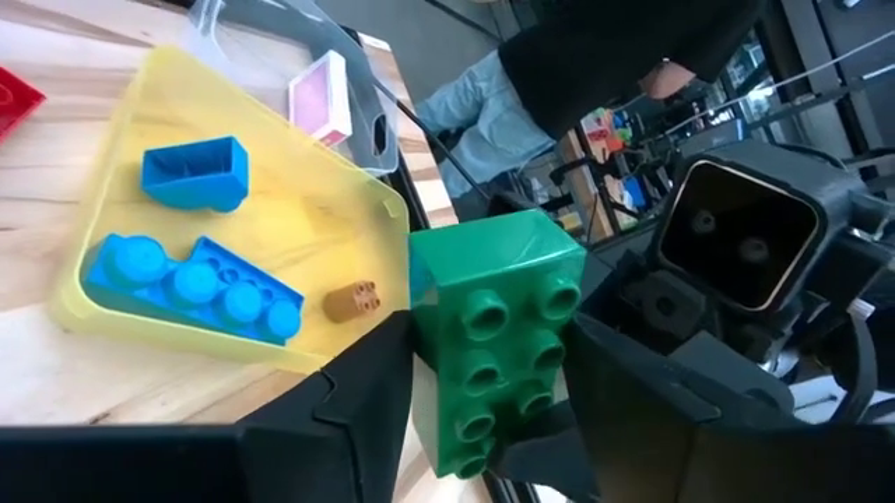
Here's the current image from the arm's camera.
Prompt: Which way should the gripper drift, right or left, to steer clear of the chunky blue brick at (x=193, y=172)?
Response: right

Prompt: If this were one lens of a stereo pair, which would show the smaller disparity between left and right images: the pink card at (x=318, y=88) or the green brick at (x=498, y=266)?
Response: the pink card

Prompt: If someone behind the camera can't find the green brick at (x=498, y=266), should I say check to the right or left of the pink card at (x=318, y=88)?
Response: right

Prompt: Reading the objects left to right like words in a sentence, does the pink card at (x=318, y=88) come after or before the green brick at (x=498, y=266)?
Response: before

